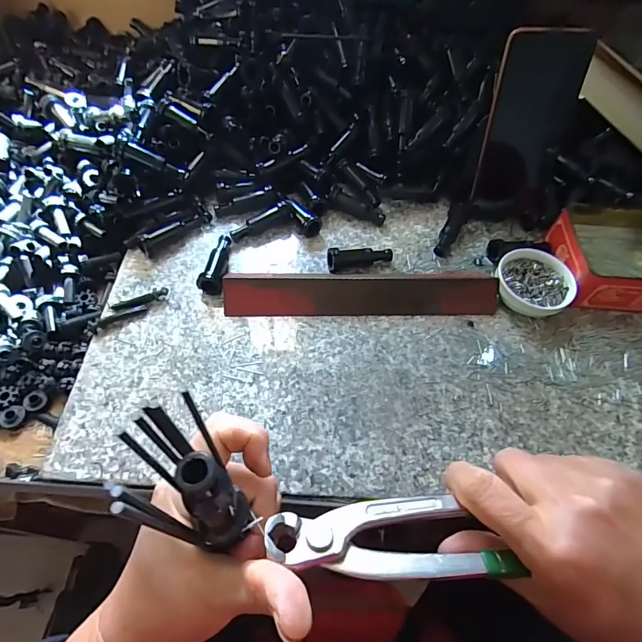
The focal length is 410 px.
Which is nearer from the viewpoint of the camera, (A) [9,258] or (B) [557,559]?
(B) [557,559]

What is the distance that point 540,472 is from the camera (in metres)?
0.203

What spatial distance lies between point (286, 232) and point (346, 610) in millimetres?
469

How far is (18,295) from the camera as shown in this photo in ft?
1.246

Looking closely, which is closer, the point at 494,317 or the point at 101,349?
the point at 101,349

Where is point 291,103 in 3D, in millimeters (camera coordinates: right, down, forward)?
(-33, -247, 466)

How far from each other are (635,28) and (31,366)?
808mm

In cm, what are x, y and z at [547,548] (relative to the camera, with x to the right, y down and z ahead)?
(9.6, 9.6, 17.4)

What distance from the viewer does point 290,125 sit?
0.475m

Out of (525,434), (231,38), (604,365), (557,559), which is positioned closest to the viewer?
(557,559)

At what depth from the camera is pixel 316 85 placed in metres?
0.490

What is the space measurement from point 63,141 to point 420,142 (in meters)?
0.381

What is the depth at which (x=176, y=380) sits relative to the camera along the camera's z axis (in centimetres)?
34.8

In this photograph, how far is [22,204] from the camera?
40.6 cm

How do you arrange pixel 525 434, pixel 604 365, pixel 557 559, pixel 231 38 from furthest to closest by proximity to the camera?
1. pixel 231 38
2. pixel 604 365
3. pixel 525 434
4. pixel 557 559

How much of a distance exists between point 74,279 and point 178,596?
33.1 cm

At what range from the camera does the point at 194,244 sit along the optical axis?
432 millimetres

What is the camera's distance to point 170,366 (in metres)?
0.355

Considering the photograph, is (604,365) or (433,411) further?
(604,365)

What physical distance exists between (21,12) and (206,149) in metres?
0.386

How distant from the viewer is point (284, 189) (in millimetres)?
468

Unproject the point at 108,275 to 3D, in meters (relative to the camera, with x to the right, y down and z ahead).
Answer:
(-0.216, -0.046, 0.417)

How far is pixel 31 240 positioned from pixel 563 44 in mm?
533
